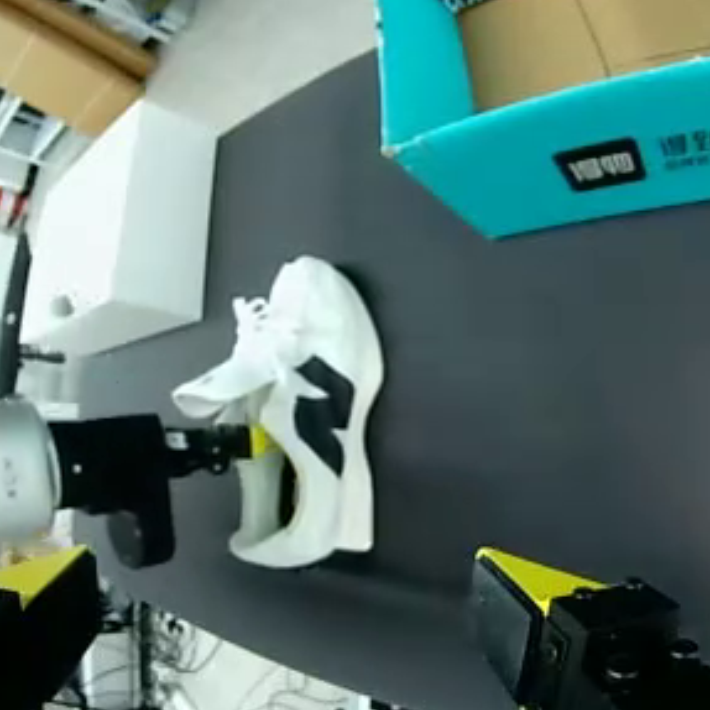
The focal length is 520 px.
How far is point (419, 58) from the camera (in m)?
0.36
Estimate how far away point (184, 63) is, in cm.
270.3
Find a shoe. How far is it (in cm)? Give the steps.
Location: (310, 357)
Endpoints: (251, 303), (346, 550)
Span in pixels = sqrt((346 - 251)^2 + (550 - 303)^2) = 265 px
Actual span ≈ 24.2 cm
Depth = focal length * actual span / span in pixels = 520 * 24.2 / 265 = 47.5 cm
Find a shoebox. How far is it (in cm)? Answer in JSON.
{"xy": [644, 18], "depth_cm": 30.5}
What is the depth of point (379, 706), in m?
1.04
